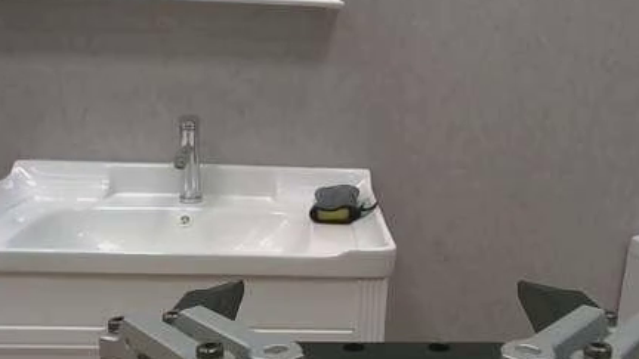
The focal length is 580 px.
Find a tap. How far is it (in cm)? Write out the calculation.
Pixel: (188, 154)
Endpoints: (185, 115), (188, 203)
Size in the image = sqrt((188 - 185)^2 + (203 - 115)^2) = 88 px
Physical size ≈ 19.6 cm
Distance = focal length * physical size / size in the image = 580 * 19.6 / 88 = 129.2 cm
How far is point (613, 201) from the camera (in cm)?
145.1
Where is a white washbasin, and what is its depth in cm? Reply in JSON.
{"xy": [76, 217], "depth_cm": 120.3}
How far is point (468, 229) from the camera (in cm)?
143.7
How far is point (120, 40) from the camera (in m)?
1.280
